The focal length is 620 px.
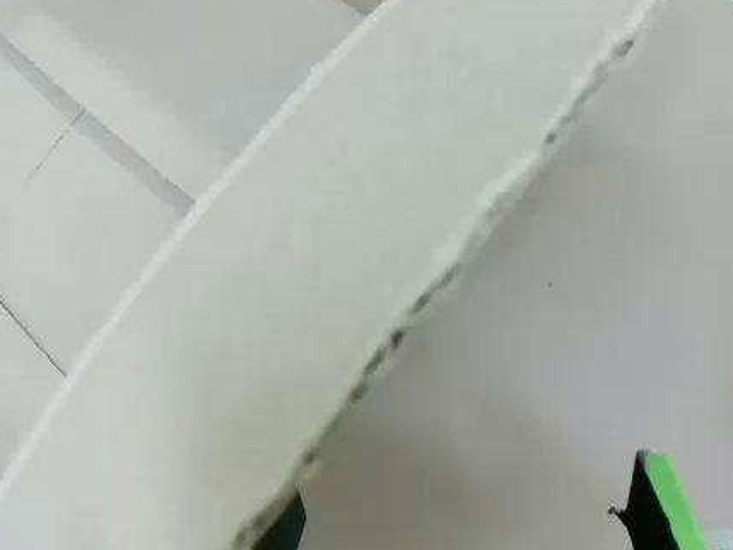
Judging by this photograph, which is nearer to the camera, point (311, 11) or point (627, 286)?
point (627, 286)

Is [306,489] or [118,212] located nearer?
[306,489]

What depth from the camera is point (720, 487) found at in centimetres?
24.2

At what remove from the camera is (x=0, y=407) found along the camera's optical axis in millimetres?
249

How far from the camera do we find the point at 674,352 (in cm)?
25.5

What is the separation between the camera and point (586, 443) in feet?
0.812

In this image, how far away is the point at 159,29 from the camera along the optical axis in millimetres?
286

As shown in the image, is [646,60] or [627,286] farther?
[646,60]

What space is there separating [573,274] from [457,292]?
54mm

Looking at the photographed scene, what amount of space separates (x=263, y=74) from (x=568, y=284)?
173 millimetres

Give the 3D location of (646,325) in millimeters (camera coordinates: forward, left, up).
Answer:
(258, -128, -23)

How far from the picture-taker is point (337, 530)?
0.790ft

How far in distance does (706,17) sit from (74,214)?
1.162 ft

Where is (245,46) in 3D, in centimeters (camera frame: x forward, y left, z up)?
(28.3, 6.1, 11.2)

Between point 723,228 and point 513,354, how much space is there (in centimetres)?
12.9

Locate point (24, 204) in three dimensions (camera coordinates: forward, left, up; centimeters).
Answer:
(26.8, 17.0, 3.5)

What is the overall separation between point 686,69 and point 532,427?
208 mm

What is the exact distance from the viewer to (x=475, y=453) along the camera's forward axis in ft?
0.811

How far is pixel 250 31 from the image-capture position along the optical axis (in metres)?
0.285

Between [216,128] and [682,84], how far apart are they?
0.239 metres

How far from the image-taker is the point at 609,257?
0.866ft
